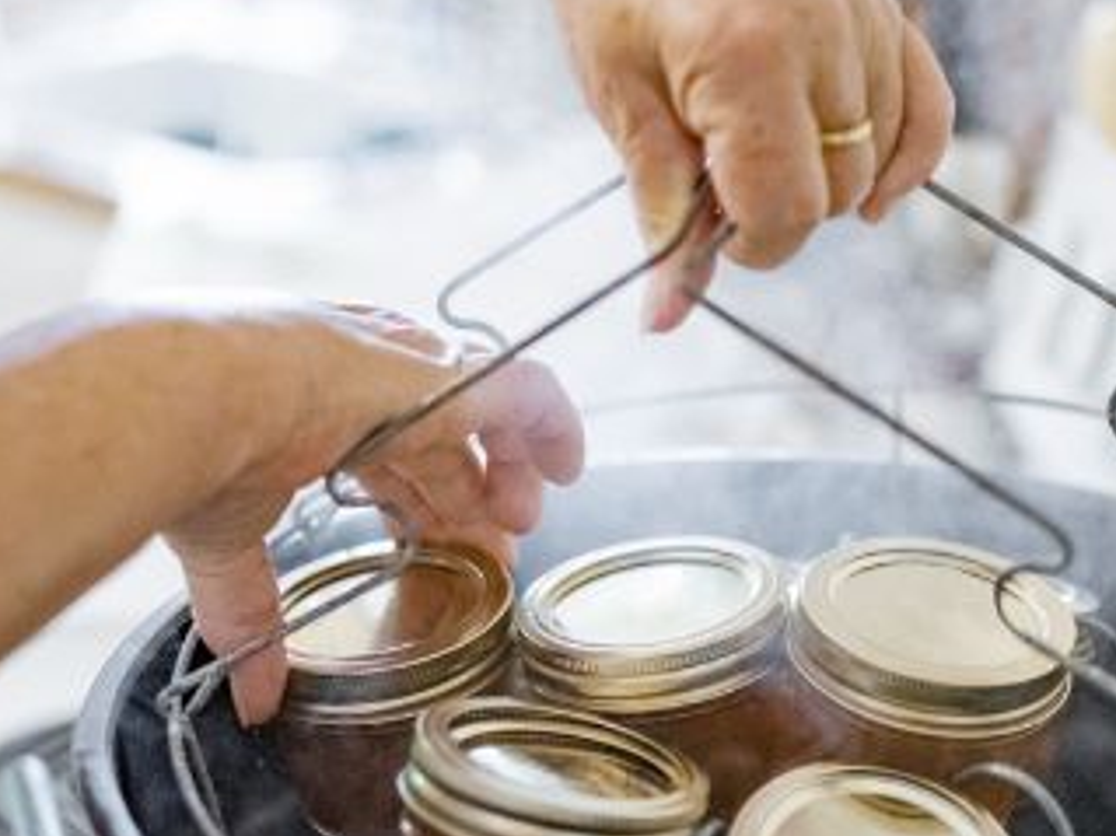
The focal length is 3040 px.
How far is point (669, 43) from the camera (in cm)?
79.0
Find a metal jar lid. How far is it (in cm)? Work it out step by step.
Location: (554, 788)
Opposite edges: (407, 760), (697, 820)
Span in the image = sqrt((697 - 407)**2 + (820 - 760)**2) = 296 px
Actual span ~ 7.4 cm
Distance = focal length * actual span / span in the image = 3040 * 7.4 / 296 = 76.0 cm
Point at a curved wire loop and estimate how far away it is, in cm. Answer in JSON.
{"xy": [1089, 669], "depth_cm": 77.0}
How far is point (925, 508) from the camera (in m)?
1.029
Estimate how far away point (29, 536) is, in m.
0.689
